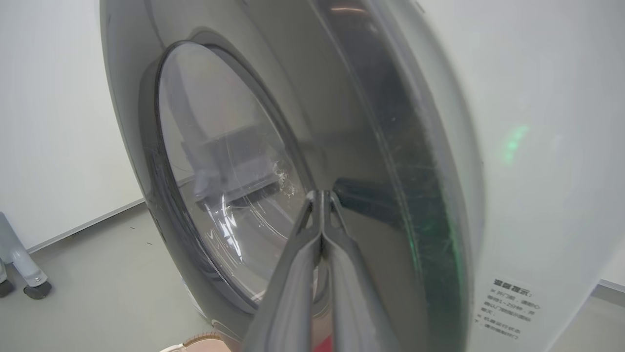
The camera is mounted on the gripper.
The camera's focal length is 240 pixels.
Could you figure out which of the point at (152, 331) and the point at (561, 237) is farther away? the point at (152, 331)
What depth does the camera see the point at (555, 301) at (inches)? 4.4 in
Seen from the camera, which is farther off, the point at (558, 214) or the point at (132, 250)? the point at (132, 250)
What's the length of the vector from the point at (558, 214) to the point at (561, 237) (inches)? 0.4 in
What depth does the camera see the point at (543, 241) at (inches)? 4.1 in
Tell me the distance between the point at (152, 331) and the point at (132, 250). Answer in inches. 13.3 in
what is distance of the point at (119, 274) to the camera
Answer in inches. 26.8 in
